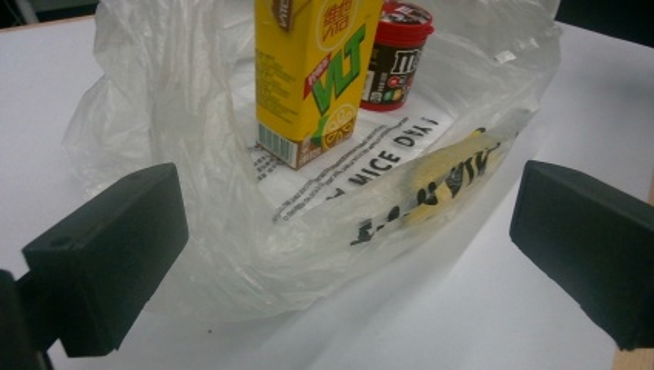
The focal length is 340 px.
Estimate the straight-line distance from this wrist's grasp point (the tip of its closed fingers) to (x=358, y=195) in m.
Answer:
0.057

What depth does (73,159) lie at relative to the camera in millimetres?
196

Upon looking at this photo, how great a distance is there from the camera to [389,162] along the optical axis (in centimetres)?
24.4

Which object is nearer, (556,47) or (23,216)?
(23,216)

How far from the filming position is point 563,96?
364 mm

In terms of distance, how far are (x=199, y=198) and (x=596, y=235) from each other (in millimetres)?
126

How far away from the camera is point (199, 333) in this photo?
0.478 ft

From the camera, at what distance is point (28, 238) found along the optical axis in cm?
16.7

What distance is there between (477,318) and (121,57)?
0.671ft

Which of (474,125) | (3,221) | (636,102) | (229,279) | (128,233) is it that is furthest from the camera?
(636,102)

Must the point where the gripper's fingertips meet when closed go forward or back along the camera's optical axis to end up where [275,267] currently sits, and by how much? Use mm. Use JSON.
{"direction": "forward", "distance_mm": 25}

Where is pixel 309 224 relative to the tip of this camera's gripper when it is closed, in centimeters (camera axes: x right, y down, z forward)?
(-1.3, 2.3, 4.6)

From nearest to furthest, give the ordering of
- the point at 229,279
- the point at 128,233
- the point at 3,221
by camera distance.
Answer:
the point at 128,233 → the point at 229,279 → the point at 3,221

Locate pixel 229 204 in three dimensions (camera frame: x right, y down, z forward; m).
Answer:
(-0.043, 0.008, 0.147)

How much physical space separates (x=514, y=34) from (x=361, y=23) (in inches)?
6.39

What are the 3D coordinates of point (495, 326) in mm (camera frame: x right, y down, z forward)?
(84, 70, 165)

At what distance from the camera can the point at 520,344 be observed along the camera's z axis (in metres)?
0.160

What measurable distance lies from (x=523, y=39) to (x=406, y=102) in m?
0.106

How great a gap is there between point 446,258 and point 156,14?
0.601 ft

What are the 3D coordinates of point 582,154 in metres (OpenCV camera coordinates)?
(0.220, -0.026, 0.286)

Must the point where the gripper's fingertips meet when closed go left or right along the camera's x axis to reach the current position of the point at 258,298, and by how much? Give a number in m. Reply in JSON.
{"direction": "left", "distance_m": 0.031}

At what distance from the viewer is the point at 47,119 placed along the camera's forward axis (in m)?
0.233

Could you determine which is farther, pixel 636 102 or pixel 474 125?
pixel 636 102

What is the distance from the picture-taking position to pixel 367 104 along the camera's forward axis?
0.282 m

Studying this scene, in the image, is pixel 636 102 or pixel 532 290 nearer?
pixel 532 290

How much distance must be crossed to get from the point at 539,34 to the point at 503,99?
0.060 metres

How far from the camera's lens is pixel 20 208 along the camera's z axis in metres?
0.179
